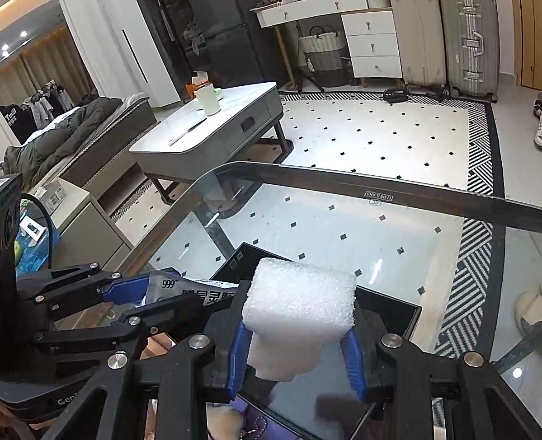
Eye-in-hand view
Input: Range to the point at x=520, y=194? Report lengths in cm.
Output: 71
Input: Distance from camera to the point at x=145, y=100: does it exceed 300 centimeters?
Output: No.
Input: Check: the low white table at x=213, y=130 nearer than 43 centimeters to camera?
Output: No.
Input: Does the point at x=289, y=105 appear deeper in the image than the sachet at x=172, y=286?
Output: Yes.
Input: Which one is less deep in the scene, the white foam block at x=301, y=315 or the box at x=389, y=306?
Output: white foam block
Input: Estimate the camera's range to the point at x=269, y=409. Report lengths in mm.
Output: 188
